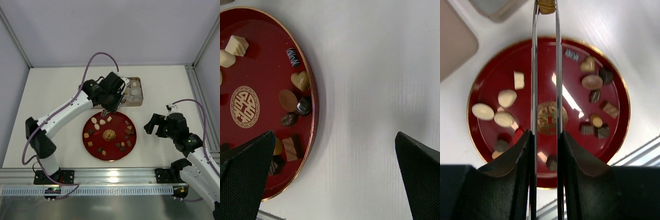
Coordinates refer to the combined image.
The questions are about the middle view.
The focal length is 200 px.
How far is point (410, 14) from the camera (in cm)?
21.7
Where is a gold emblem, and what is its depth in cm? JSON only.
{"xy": [245, 106], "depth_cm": 32.8}
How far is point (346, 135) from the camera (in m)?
0.258
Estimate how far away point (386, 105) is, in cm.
23.4
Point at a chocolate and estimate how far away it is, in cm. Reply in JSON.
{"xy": [300, 81], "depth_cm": 26.6}
